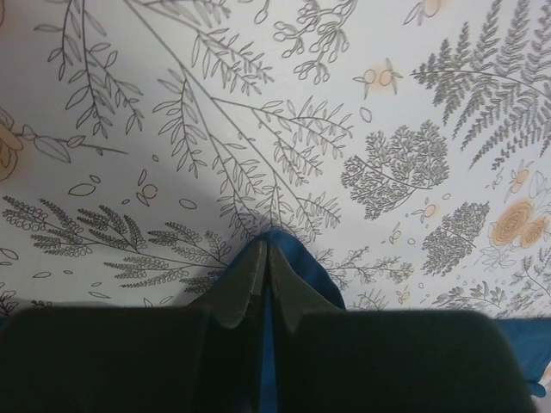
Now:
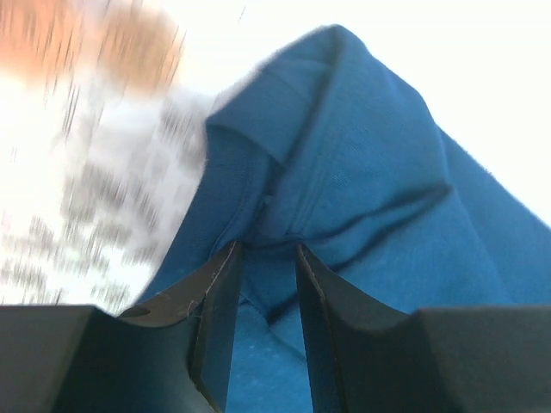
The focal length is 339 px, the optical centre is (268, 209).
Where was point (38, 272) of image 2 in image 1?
out of view
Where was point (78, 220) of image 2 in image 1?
out of view
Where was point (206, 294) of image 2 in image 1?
on the gripper
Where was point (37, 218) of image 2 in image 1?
out of view
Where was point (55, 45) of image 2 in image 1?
out of view
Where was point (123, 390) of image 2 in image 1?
on the gripper
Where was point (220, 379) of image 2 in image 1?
on the gripper
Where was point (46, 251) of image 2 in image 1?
out of view
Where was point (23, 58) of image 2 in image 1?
out of view
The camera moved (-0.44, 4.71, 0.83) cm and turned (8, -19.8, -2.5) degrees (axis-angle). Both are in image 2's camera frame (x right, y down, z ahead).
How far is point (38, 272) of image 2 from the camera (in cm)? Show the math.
Match in image 1: out of view, so can't triangulate
Depth ≈ 15.0 cm
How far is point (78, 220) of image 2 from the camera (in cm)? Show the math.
Match in image 1: out of view, so can't triangulate
Depth ≈ 14.2 cm
